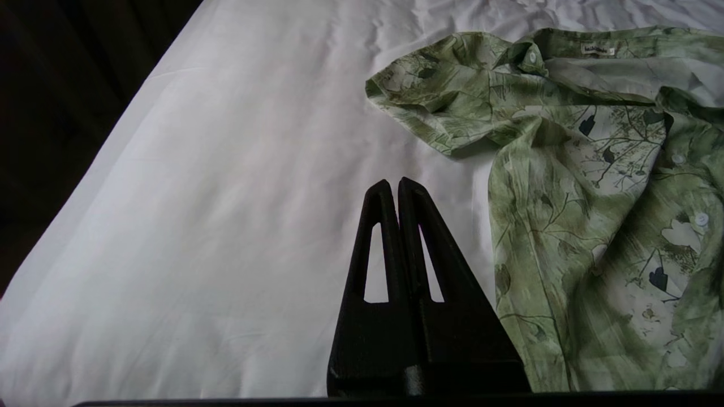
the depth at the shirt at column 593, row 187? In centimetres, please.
About 39.0 cm.

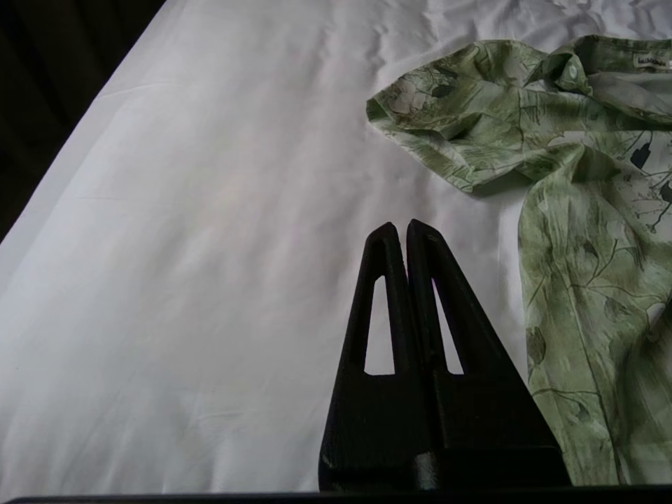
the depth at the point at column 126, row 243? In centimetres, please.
About 35.6 cm.

